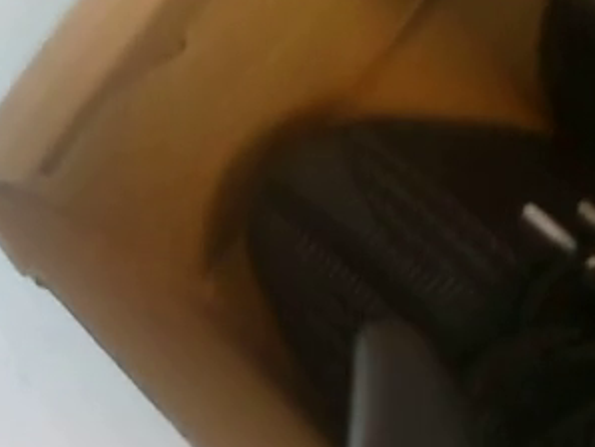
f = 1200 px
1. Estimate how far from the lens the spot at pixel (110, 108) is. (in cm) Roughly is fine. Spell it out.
thirty centimetres
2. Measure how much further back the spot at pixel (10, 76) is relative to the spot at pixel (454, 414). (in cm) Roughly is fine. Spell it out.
thirty-six centimetres
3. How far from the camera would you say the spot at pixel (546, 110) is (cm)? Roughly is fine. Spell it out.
thirty-six centimetres
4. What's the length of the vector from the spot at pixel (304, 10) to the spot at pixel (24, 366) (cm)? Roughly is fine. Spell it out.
seventeen centimetres
